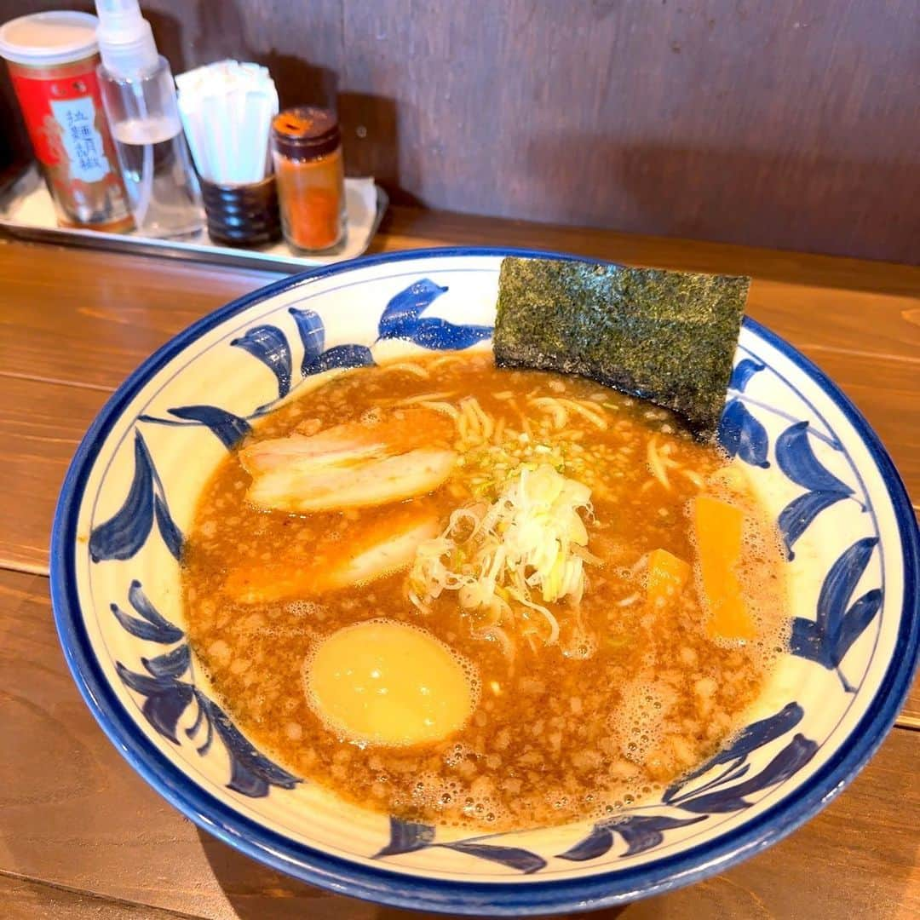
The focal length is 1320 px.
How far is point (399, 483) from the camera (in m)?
0.491
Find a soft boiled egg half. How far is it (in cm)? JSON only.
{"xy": [390, 683], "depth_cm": 43.3}
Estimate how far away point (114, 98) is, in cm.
55.7
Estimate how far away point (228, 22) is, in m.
0.571
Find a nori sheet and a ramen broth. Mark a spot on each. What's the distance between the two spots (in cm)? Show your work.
Nori sheet: at (623, 330), depth ≈ 50.7 cm
Ramen broth: at (501, 659), depth ≈ 44.2 cm
Gap across the image ≈ 12.7 cm
Depth gap = 50.7 − 44.2 = 6.5 cm
Total distance = √(gap across the image² + depth gap²) = √(12.7² + 6.5²) = 14.3 cm
